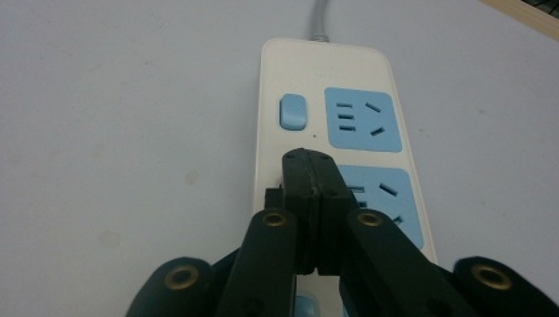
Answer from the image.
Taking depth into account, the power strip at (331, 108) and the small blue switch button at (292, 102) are 19 millimetres apart.
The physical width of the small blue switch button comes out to 12 millimetres.
